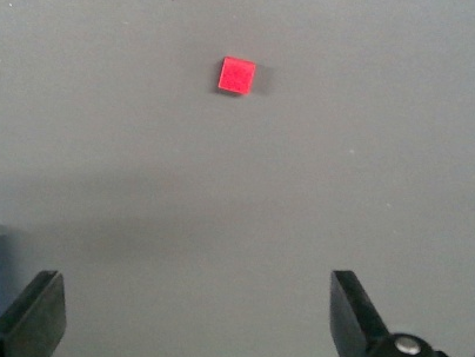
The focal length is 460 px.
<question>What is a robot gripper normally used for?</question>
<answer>Grasping and moving objects</answer>
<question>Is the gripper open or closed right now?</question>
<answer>Open</answer>
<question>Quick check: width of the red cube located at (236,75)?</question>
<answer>1.6 in</answer>
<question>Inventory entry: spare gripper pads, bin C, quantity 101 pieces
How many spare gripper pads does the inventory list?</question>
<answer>The inventory lists 101 pieces.</answer>
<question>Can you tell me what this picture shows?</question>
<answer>A small red cube sits on a plain grey surface, with two dark gripper fingers visible at the bottom of the view.</answer>
